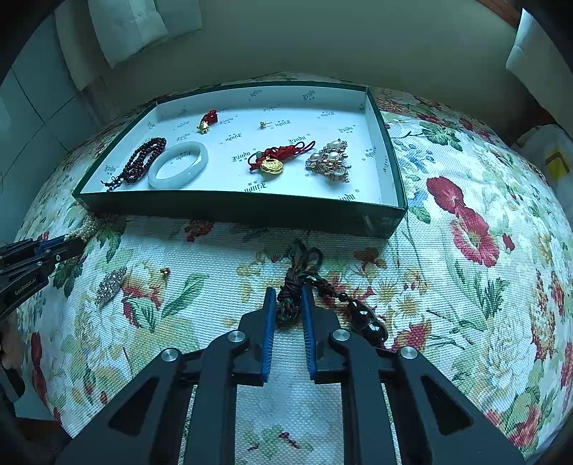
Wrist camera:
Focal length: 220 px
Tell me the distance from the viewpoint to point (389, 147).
Approx. 15 centimetres.
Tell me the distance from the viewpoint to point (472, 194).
Approx. 17 centimetres.
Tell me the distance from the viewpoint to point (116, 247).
Approx. 16 centimetres.
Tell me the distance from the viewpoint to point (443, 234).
Approx. 15 centimetres.
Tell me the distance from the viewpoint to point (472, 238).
Approx. 14 centimetres.
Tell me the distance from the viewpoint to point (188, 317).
Approx. 13 centimetres.
